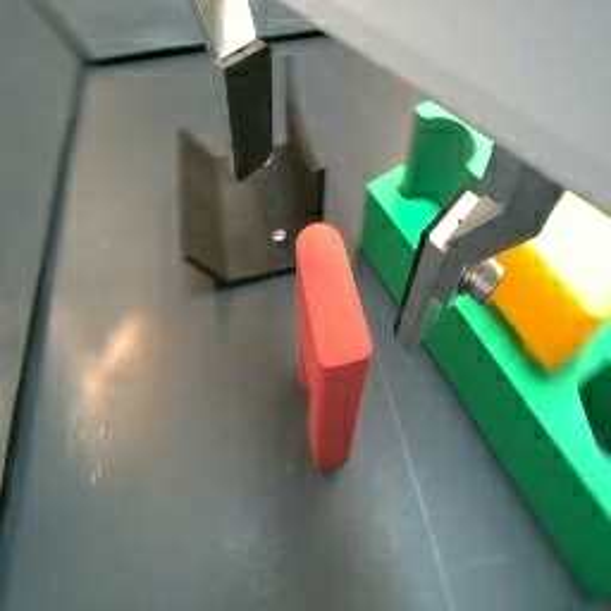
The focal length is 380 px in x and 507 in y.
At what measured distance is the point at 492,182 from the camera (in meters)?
0.09

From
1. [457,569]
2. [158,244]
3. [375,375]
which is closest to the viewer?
[457,569]

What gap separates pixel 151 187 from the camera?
1.164 feet

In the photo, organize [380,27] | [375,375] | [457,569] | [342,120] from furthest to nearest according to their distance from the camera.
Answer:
1. [342,120]
2. [375,375]
3. [457,569]
4. [380,27]

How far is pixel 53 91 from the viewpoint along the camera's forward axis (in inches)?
15.54

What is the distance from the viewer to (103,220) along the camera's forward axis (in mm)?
336

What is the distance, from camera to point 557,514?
206 millimetres

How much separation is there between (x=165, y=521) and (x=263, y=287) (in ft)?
0.47

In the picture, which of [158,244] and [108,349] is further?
[158,244]

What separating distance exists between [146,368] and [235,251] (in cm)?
9.7

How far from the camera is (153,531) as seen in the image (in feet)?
0.72

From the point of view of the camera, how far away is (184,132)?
1.100ft

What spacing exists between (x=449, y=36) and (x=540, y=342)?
0.581ft

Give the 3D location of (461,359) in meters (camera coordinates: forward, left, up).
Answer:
(0.242, -0.106, -0.025)

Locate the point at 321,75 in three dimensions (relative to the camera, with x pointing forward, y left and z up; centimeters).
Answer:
(44.3, -2.7, 20.8)

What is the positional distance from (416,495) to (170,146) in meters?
0.33

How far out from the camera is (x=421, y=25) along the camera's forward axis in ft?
0.22

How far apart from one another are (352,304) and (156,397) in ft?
0.52

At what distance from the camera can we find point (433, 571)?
211 mm

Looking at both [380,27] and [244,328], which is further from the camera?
[244,328]

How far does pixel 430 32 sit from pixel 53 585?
0.867 ft

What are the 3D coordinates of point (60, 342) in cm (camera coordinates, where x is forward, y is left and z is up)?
(27.9, 17.9, -2.0)

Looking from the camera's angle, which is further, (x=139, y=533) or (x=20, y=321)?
(x=20, y=321)
